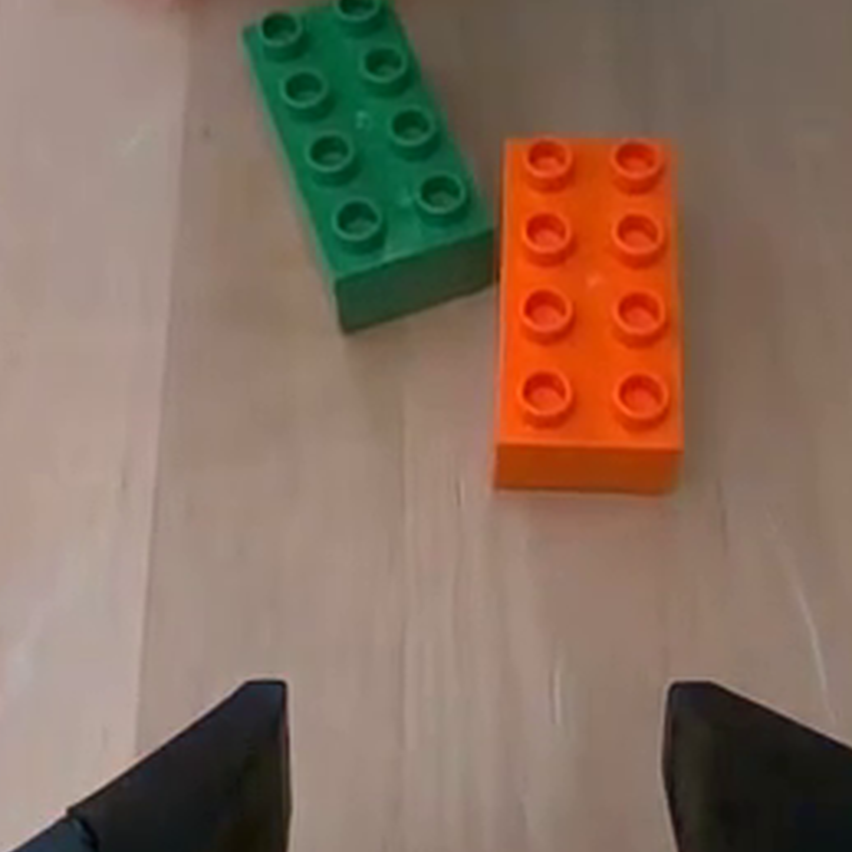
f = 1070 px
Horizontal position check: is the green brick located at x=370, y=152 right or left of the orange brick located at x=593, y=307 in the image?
left
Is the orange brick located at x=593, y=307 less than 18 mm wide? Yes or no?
no
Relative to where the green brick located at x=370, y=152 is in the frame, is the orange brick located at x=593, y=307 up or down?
down
